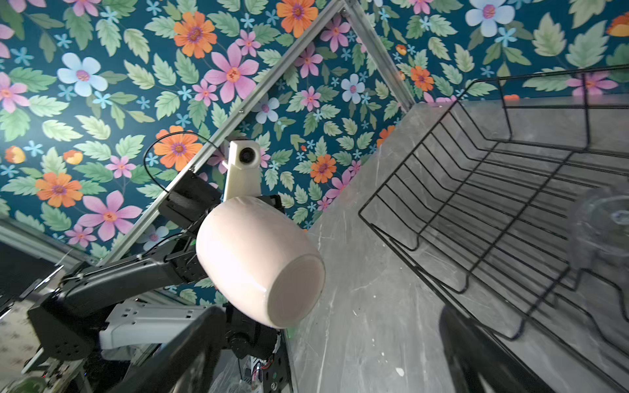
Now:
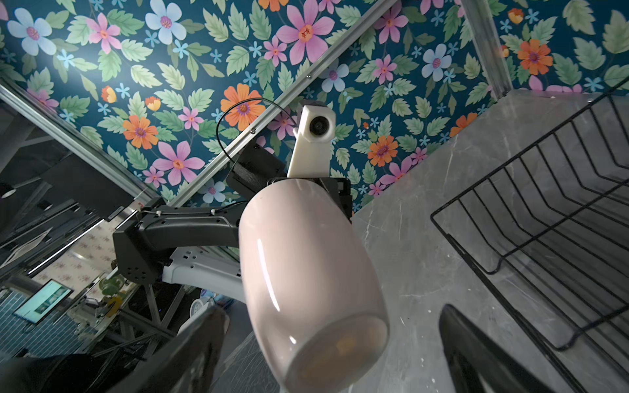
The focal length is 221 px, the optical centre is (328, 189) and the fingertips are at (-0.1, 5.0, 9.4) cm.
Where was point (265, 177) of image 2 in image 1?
[203, 204]
